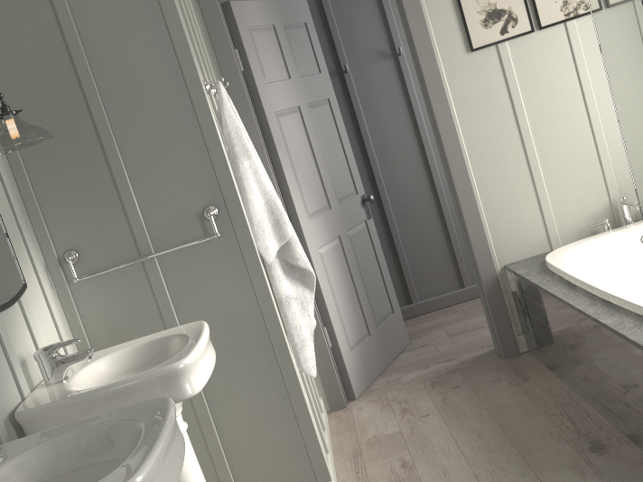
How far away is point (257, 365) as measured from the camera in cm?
301

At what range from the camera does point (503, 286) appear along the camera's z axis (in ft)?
13.3

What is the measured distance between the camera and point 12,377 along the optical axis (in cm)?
231

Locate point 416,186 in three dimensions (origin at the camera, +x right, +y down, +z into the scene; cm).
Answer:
(63, -36, 530)

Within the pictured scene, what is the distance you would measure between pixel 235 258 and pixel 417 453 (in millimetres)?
1141

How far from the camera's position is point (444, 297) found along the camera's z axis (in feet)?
17.6

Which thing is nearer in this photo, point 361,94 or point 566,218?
point 566,218

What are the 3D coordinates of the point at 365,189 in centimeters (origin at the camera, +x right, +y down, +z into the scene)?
(29, -34, 528)

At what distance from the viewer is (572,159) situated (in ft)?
13.1

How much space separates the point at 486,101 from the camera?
394cm

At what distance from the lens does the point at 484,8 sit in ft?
12.7

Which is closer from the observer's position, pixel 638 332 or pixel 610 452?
pixel 638 332

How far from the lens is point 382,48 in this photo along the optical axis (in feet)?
17.0

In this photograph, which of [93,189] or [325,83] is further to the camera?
[325,83]

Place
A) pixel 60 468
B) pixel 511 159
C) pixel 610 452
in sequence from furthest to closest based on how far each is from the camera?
pixel 511 159, pixel 610 452, pixel 60 468

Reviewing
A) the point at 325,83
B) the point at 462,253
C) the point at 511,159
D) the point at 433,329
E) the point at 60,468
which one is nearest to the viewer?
the point at 60,468

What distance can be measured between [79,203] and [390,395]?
193cm

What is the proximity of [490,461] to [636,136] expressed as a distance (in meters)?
1.41

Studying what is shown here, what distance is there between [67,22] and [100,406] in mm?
1412

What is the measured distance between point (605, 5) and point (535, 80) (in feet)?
5.97

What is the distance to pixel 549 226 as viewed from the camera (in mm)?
4023

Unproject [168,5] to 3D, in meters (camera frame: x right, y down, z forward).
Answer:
(-0.54, -0.83, 2.82)

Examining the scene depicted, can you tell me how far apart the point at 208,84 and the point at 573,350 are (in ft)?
5.91
